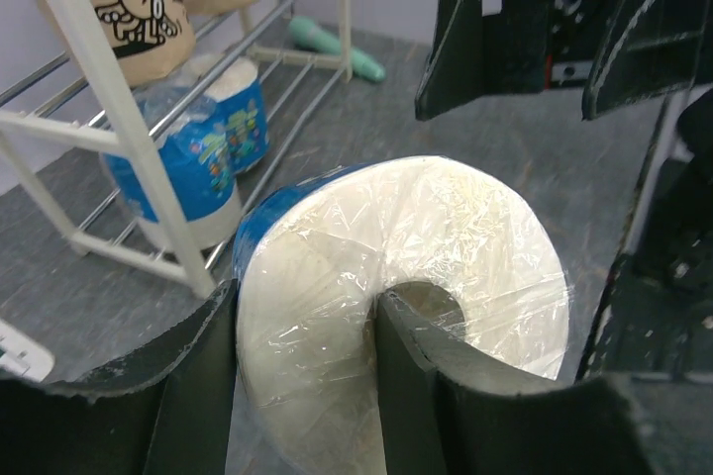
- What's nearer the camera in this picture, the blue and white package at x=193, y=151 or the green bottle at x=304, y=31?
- The blue and white package
